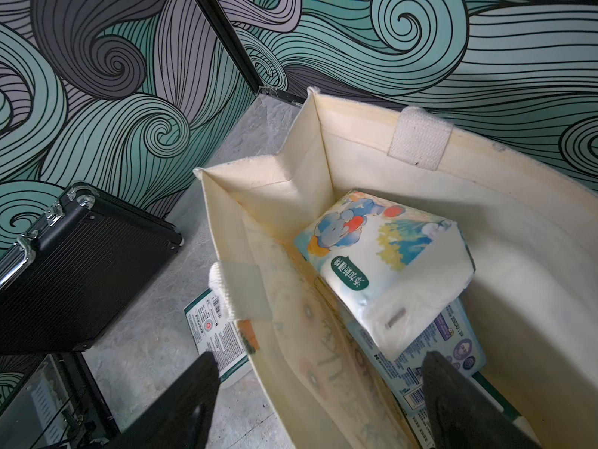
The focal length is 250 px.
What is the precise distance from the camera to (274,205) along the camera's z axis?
0.23m

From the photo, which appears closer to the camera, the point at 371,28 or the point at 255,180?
the point at 255,180

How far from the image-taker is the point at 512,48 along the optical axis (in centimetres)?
28.2

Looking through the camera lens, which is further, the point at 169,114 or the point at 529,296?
the point at 169,114

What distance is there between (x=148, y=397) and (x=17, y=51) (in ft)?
1.86

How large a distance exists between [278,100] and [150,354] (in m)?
0.59

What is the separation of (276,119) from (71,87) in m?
0.38

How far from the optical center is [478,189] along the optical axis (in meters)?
0.17

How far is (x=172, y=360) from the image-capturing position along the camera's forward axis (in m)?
0.49

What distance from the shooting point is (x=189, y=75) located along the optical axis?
595 mm

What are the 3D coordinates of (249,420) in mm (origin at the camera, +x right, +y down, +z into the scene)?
(-76, 289, 407)

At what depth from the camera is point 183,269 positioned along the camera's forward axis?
1.832 ft

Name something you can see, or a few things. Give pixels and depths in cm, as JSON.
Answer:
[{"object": "elephant-print tissue pack", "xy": [384, 256], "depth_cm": 17.4}, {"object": "black hard case", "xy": [58, 264], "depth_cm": 42.7}]

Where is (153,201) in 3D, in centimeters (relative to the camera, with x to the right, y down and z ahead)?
(-36.7, -5.5, 66.2)

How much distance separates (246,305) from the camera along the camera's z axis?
0.506ft

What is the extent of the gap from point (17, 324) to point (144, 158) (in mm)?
351

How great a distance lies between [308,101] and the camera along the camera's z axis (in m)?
0.20

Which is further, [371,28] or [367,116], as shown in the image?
[371,28]
